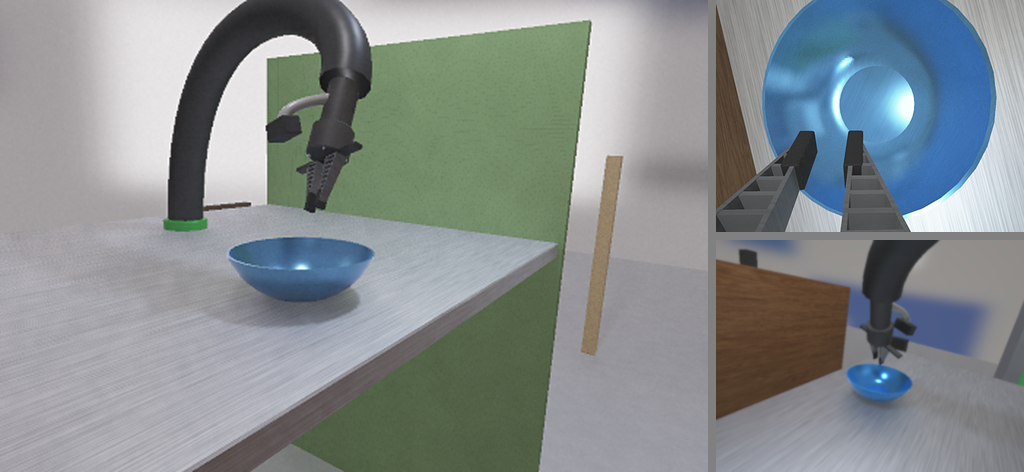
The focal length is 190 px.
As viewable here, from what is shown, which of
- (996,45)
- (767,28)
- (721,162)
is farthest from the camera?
(721,162)

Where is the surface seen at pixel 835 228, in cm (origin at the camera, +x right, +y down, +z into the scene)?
(-3.9, 12.6, 20.9)

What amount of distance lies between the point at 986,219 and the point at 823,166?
0.513ft

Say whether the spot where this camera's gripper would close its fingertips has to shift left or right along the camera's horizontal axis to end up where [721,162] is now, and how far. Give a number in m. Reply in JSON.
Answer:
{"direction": "left", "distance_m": 0.393}

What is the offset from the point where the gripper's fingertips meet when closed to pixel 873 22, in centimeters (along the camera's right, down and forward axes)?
(2.1, -9.4, 7.0)

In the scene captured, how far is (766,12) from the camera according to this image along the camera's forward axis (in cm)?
22.0

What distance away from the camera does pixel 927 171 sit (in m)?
0.151

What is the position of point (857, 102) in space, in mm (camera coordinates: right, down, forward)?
(-13, -14, 191)

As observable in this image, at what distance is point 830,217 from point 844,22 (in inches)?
7.95

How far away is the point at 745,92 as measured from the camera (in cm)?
23.3

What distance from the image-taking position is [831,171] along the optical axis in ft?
0.579

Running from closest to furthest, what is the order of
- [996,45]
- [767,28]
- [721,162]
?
[996,45] → [767,28] → [721,162]

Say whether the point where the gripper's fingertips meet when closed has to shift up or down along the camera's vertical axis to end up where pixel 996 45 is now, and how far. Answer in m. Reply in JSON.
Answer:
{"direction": "up", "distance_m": 0.073}

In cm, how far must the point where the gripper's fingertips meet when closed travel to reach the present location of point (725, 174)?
59.3

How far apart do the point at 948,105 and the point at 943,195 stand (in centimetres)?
7.0

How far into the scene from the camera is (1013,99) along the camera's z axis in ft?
0.520

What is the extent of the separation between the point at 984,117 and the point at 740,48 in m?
0.275

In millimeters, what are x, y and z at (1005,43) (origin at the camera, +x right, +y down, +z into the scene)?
(115, -61, 158)

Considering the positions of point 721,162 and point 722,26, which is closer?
point 722,26

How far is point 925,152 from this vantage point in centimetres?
16.2

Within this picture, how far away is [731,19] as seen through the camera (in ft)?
0.769

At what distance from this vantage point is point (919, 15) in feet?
0.462

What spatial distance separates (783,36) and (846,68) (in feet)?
0.204

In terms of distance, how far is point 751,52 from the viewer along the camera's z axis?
0.750 feet

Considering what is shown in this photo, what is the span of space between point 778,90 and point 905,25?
0.412 ft

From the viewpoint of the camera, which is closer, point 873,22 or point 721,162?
point 873,22

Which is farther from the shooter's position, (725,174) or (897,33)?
(725,174)
